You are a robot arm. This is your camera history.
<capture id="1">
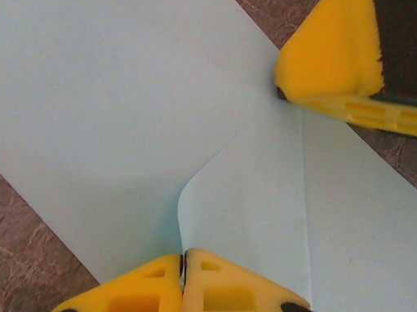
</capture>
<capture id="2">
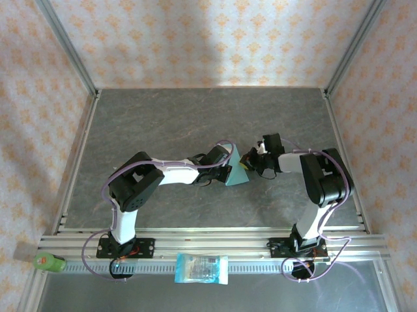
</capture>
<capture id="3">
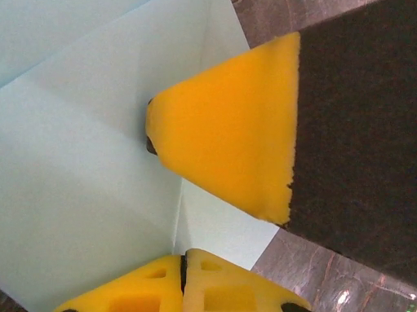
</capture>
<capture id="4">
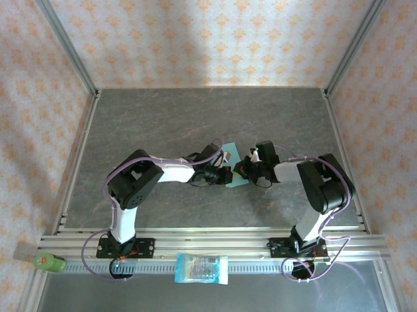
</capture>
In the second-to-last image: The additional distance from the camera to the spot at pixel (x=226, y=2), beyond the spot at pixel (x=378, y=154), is 0.042 m.
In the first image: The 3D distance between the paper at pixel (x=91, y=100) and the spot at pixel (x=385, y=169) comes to 0.105 m.
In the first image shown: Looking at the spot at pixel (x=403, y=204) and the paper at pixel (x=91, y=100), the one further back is the spot at pixel (x=403, y=204).
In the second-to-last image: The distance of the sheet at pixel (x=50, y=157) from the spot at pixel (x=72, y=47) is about 0.025 m.
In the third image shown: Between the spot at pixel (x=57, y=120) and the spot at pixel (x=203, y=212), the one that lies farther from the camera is the spot at pixel (x=203, y=212).
